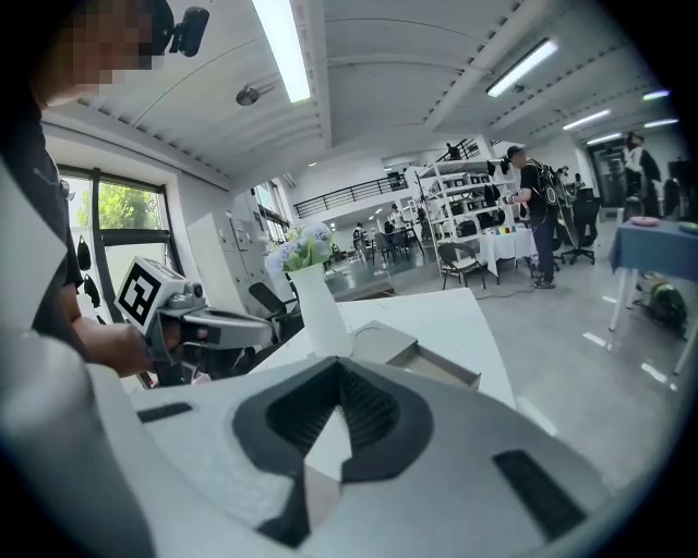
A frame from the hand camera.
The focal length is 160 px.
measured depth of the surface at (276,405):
0.2 ft
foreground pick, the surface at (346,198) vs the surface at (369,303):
the surface at (369,303)
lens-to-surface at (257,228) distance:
8.2 ft
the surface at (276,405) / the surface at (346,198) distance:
13.9 ft
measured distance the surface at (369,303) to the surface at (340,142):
9.2 ft
